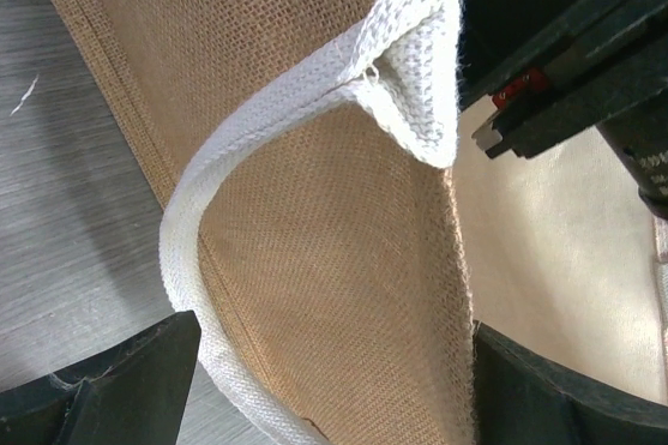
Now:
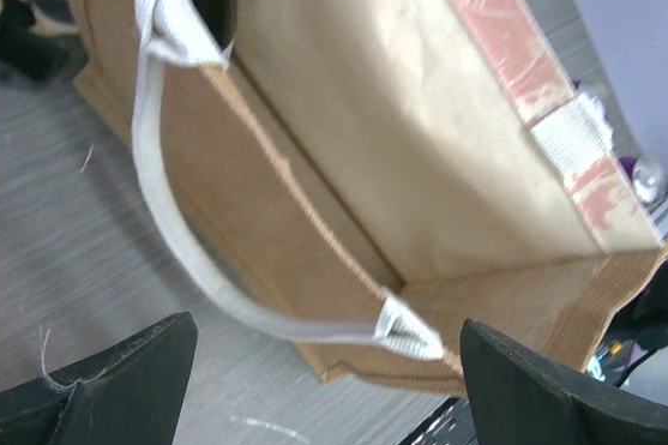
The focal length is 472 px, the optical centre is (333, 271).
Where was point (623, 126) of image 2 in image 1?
hidden
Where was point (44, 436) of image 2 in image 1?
on the gripper
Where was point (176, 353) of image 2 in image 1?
on the gripper
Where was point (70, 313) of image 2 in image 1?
out of view
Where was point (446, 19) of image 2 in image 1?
hidden
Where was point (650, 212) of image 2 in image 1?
hidden
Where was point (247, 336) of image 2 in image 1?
[202, 375]
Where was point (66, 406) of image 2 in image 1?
on the gripper
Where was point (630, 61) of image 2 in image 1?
hidden
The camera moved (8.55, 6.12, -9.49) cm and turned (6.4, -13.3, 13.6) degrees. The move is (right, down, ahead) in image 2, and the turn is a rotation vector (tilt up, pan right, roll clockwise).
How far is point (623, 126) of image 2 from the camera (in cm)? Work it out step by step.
Match in image 1: hidden, so can't triangulate
Depth ≈ 67.6 cm
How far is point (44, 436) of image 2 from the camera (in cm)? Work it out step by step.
Match in image 1: it moves with the camera, so can't triangulate
Depth ≈ 7.1 cm
